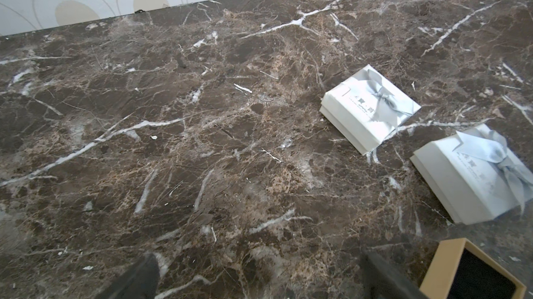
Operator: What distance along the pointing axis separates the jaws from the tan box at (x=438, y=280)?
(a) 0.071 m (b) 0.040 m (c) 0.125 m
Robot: (b)
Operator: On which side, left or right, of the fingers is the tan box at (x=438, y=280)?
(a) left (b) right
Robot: (b)
